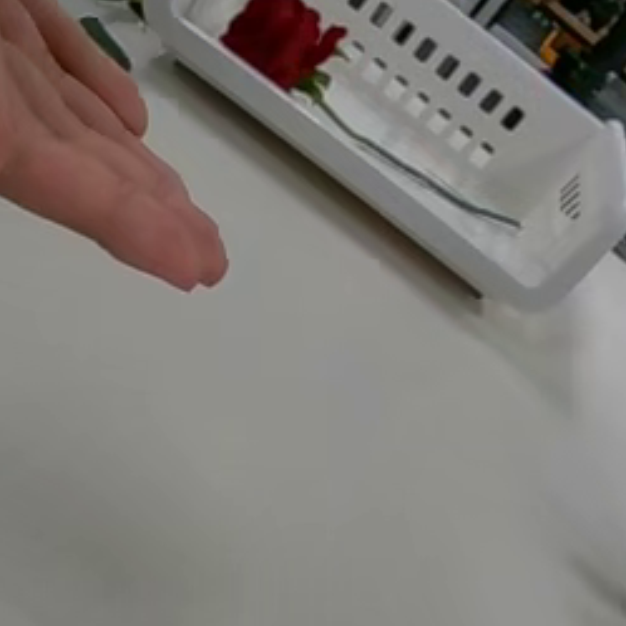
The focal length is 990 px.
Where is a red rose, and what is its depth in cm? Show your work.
Location: (290, 43)
Opposite edges: (245, 8), (321, 65)
Size in pixels = √((321 − 245)² + (65 − 8)²) = 95 px
Actual size ≈ 7.0 cm
Distance from the camera = focal length × actual size ÷ size in pixels = 990 × 7.0 ÷ 95 = 72.9 cm
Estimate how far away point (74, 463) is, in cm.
38.5
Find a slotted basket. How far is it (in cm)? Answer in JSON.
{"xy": [411, 71], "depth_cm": 89.2}
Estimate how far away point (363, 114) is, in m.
0.87
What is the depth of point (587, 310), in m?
0.86
